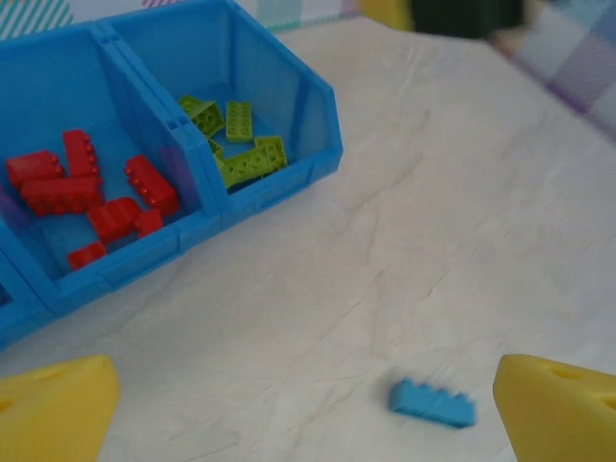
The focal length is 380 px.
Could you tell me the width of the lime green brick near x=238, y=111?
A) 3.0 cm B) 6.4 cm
A
